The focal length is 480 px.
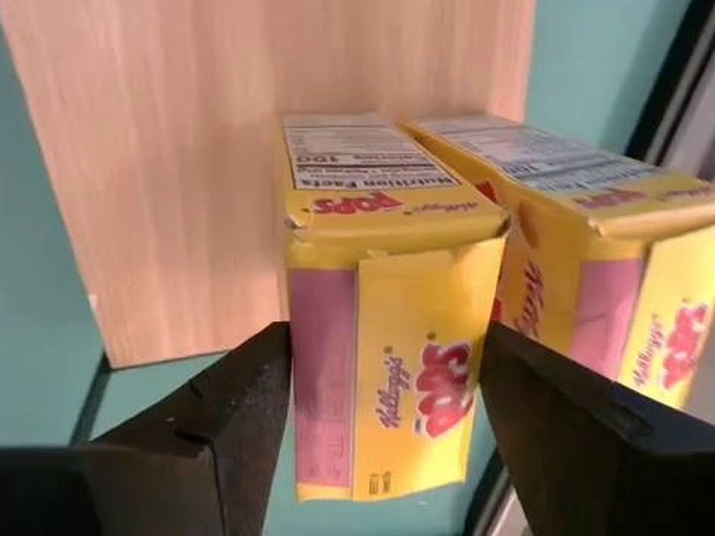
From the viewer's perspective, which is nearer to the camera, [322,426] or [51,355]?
[322,426]

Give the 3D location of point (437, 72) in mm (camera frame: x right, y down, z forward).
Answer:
(33, -81, 201)

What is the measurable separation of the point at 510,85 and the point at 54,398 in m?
0.278

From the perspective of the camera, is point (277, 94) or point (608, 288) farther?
point (277, 94)

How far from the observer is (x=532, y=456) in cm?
8.3

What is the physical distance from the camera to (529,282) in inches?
4.95

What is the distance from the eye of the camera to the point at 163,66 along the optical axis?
0.574ft

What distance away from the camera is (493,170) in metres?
0.136

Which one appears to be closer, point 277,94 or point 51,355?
point 277,94

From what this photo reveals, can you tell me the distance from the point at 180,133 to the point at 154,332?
0.295 feet

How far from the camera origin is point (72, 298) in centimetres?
24.1

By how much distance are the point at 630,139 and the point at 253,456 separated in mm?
291

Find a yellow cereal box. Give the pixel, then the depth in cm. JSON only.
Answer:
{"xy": [389, 304], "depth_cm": 9.2}

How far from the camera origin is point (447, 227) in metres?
0.091

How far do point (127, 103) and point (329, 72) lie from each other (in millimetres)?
76

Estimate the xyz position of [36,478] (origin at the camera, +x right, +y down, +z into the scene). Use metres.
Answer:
(-0.024, 0.015, 0.035)

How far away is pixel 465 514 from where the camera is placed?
0.394 m

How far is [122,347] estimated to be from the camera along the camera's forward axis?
0.217m
